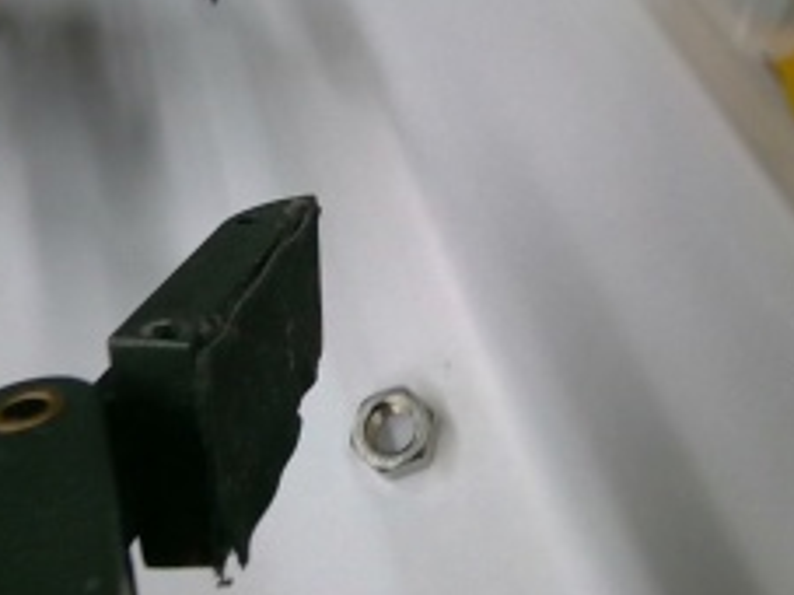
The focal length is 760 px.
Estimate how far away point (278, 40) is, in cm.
29.1
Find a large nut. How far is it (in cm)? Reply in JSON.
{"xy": [393, 439], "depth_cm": 20.9}
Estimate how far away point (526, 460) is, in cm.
20.6
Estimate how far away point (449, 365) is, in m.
0.221
